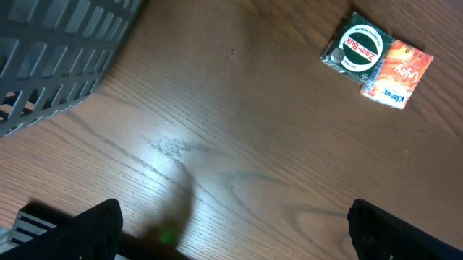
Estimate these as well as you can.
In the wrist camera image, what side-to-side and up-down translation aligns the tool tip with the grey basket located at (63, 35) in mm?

left: 119; up: 61

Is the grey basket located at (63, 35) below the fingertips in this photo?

no

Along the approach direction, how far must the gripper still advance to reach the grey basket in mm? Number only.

105

